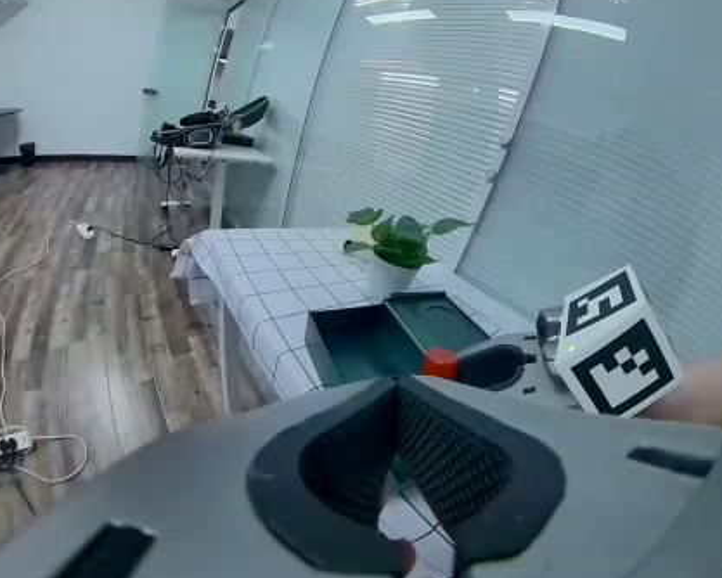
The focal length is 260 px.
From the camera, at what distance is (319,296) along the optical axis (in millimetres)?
500

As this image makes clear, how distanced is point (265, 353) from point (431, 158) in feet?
2.55

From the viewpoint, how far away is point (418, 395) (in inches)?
3.85

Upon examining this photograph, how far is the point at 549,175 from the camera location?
551 millimetres

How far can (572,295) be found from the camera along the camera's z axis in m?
0.18

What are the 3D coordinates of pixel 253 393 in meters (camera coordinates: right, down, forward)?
(-0.458, 0.451, 1.077)

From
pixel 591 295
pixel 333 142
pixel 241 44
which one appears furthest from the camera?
pixel 241 44

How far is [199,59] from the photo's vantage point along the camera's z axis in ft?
8.10

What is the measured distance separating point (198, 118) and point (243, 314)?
5.015 ft

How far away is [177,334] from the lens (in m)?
1.20

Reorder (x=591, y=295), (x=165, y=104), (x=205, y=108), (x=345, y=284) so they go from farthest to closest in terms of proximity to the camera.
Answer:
(x=205, y=108)
(x=165, y=104)
(x=345, y=284)
(x=591, y=295)

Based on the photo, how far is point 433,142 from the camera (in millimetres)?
773

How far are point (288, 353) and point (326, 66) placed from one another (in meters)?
1.43

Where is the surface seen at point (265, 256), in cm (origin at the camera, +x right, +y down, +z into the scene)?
(-21.0, -6.7, 56.2)

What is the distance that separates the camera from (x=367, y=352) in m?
0.41

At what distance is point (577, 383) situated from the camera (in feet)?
0.40

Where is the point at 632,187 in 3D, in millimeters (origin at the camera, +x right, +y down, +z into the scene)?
(659, -226, 408)

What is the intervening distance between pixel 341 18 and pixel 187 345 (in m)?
1.82

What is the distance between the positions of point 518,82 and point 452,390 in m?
0.86

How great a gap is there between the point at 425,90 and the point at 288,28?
56.66 inches

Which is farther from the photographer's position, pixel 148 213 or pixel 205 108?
pixel 205 108

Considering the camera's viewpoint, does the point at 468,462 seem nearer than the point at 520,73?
Yes

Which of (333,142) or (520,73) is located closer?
(520,73)
